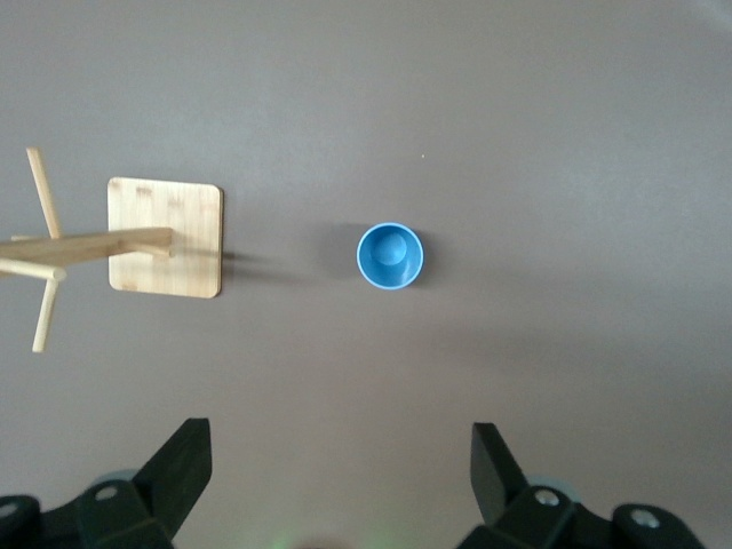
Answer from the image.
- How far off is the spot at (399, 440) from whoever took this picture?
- about 67.5cm
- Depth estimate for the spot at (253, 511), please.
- about 70.3cm
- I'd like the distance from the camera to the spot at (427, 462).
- about 68.0cm
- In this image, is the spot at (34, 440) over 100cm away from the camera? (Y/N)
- N
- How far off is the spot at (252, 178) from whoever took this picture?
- about 61.8cm
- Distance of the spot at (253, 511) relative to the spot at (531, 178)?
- about 65.9cm
